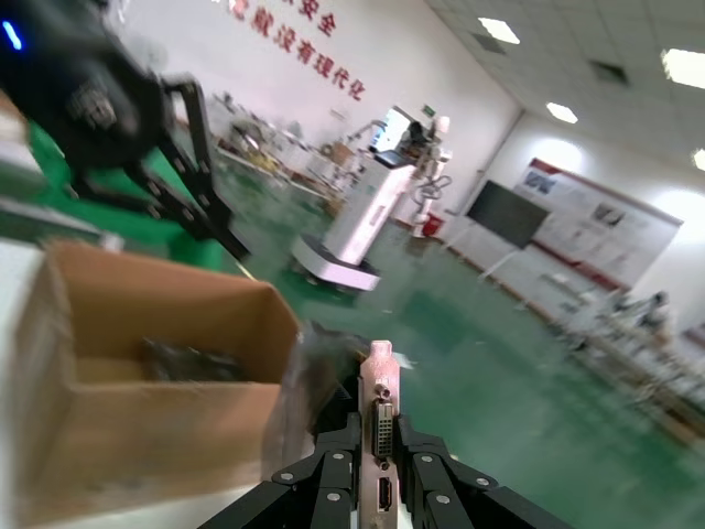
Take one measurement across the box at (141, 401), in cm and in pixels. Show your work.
True size: about 29.3 cm
Opposite edges: (118, 508), (171, 263)
Apparent size = sqrt((171 - 118)^2 + (508 - 263)^2) = 251 px
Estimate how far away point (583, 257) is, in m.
6.802
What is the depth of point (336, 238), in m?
3.441
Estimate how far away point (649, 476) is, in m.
3.502
